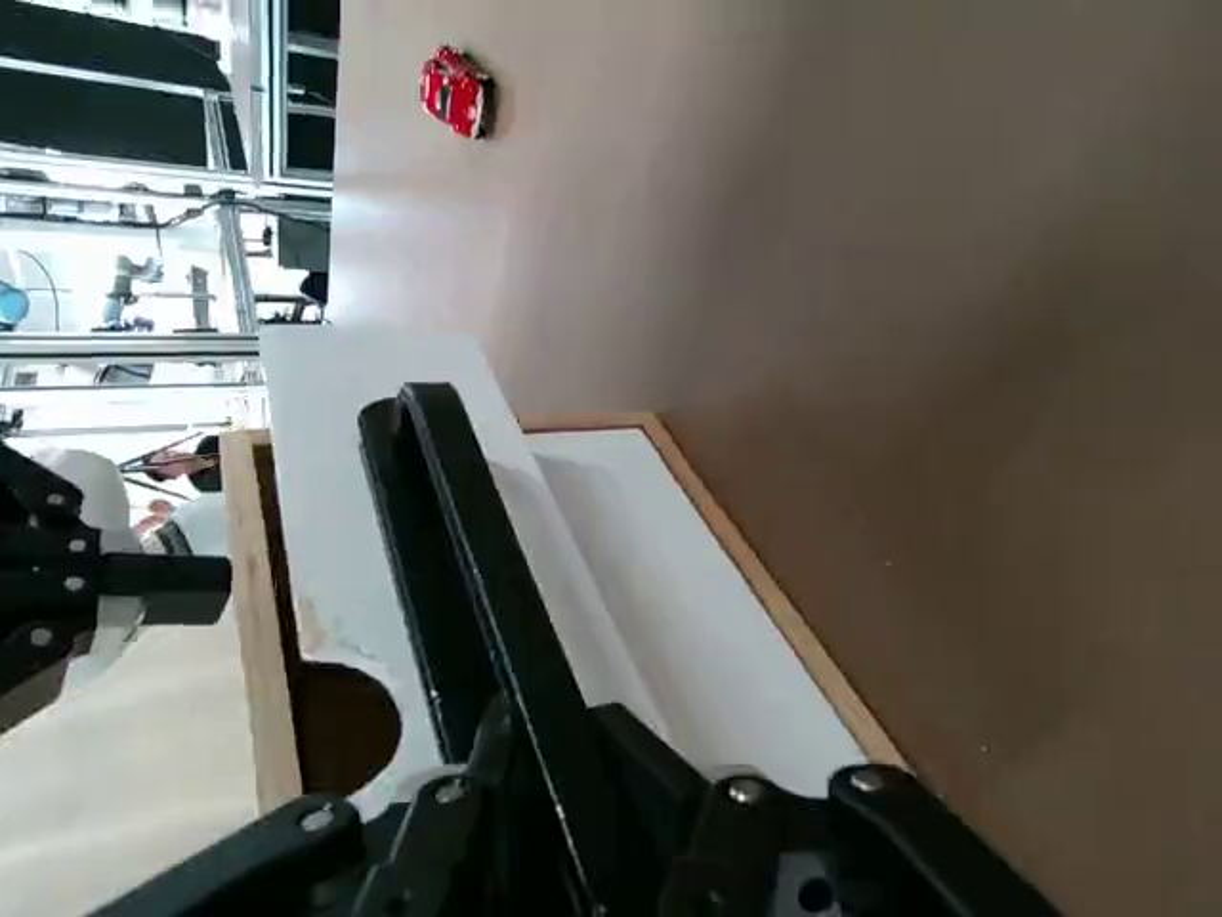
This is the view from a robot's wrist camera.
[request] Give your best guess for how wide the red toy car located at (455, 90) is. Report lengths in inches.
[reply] 3.0 inches.
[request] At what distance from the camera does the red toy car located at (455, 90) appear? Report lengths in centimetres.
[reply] 57.5 centimetres.
